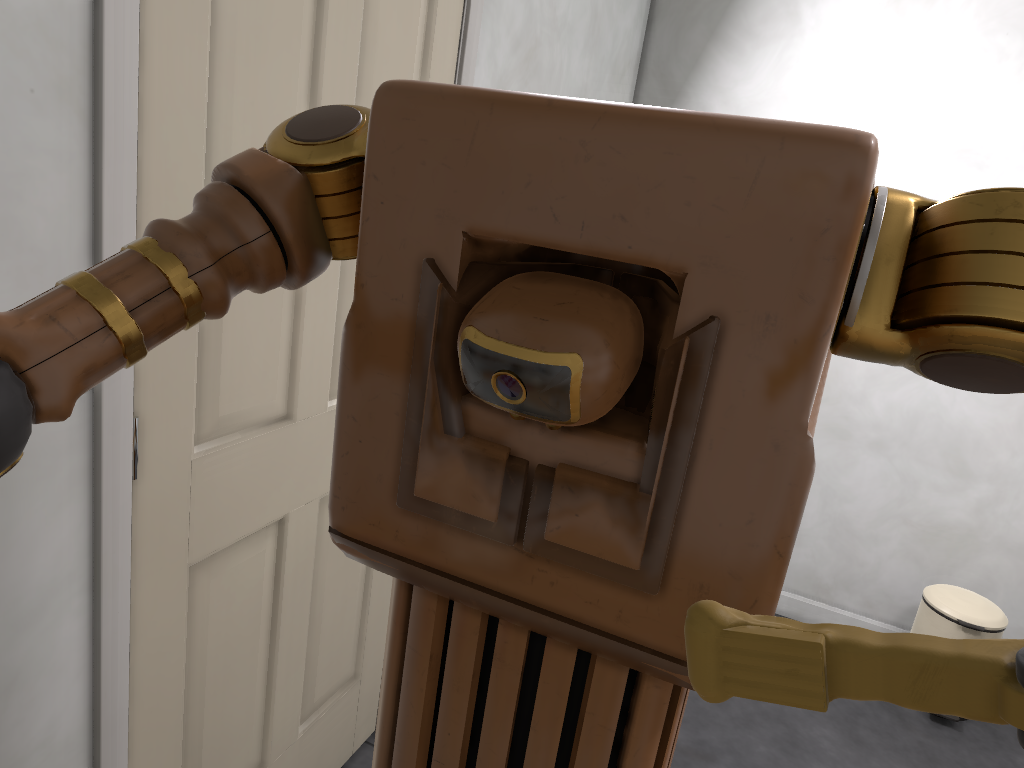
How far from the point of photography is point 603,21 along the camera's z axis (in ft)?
7.449

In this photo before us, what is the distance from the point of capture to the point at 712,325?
1.343 ft

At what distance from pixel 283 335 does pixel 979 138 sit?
2.322 m

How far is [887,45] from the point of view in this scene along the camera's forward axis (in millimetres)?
2414

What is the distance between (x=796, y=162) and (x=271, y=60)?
3.004 feet

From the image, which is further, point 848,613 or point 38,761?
point 848,613

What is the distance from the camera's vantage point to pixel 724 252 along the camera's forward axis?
404 millimetres

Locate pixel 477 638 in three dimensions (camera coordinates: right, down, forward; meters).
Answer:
(-0.026, 0.189, 0.543)

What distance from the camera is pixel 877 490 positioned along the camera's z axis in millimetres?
2682

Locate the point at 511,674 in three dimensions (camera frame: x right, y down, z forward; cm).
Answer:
(0.0, 21.4, 53.7)

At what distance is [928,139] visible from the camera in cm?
241.8

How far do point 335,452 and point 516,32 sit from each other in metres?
1.500

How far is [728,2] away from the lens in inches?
101.36

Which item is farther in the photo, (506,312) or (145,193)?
(145,193)

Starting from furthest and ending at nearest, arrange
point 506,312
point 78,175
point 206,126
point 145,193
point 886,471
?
point 886,471 > point 206,126 > point 145,193 > point 78,175 > point 506,312

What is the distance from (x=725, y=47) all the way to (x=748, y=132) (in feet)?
8.331

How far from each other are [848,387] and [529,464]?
8.176 feet

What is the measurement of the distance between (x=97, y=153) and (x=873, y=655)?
923 millimetres

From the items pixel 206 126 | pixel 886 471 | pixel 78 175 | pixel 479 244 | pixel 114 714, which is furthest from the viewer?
pixel 886 471

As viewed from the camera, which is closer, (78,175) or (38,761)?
(78,175)

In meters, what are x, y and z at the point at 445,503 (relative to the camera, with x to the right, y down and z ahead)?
(-0.046, 0.082, 0.502)

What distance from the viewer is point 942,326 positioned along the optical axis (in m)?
0.409

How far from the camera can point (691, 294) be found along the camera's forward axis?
0.416 meters
